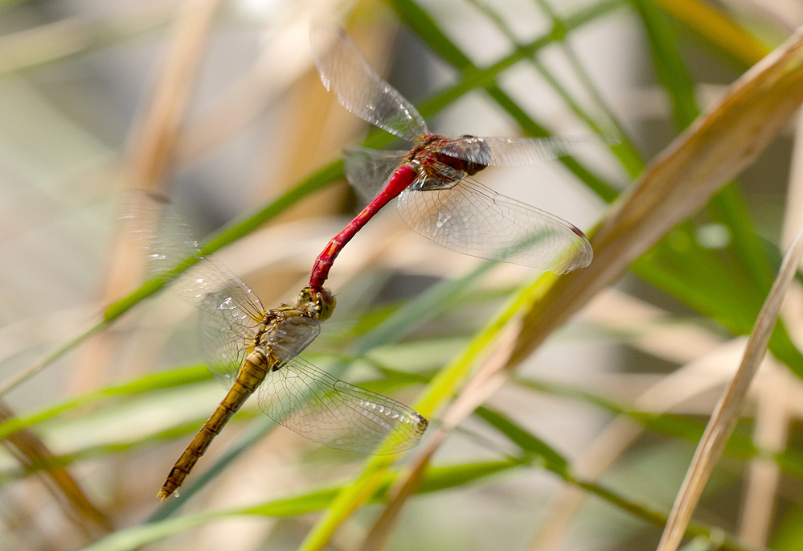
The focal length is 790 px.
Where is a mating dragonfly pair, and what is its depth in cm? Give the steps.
Location: (421, 205)
Edge pixels: (161, 491), (505, 137)
Span in pixels = sqrt((505 - 161)**2 + (491 - 137)**2) = 494 px
Physical span ~ 6.8 cm
Depth = focal length * physical span / span in pixels = 790 * 6.8 / 494 = 10.9 cm
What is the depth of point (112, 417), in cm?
13.5
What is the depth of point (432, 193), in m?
0.11
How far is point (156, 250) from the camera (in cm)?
10.6
